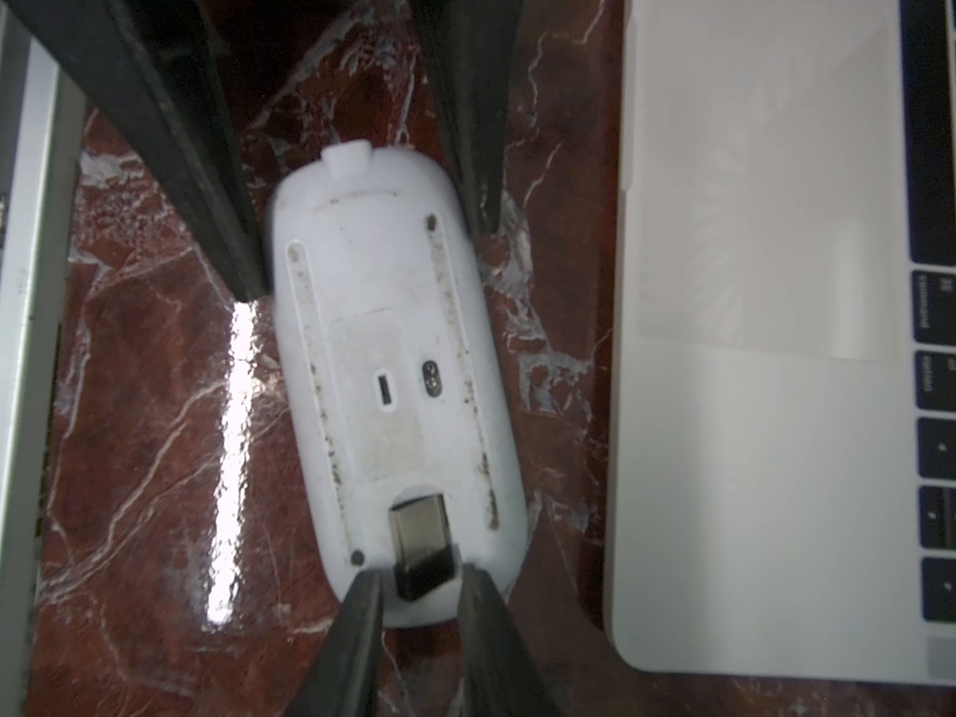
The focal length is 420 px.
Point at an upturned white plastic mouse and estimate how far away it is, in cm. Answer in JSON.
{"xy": [390, 348], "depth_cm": 9.8}
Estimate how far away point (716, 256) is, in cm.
12.6
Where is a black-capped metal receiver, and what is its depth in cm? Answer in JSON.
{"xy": [419, 535], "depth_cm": 9.6}
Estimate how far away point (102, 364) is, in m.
0.119
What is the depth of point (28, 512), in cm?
11.6
